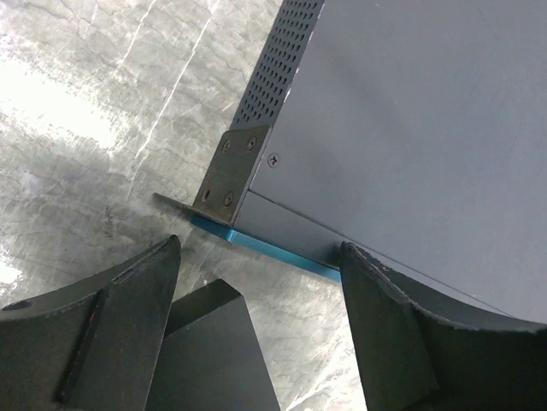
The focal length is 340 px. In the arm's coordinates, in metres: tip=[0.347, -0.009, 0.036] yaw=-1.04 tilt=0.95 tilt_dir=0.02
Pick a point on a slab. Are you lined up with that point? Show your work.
Slab: pixel (410, 145)
Where the gripper would land if lowered straight down: (259, 247)
Gap right in the picture ~ 0.077 m
Gap up in the picture ~ 0.048 m
Picture right, in the arm's axes = (cos(yaw), sin(yaw)) = (cos(-1.04), sin(-1.04)) = (0.506, -0.862)
Picture up, in the arm's axes = (-sin(yaw), cos(yaw)) = (0.862, 0.506)
Move = gap right * picture right + gap up * picture up = 0.077 * (0.506, -0.862) + 0.048 * (0.862, 0.506) = (0.080, -0.042) m
Target = tip + move = (0.347, -0.009) + (0.080, -0.042) = (0.427, -0.051) m
Length of the move = sqrt(0.080**2 + (-0.042)**2) = 0.090 m
Lined up (within 0.02 m)? 0.090 >= 0.02, so no
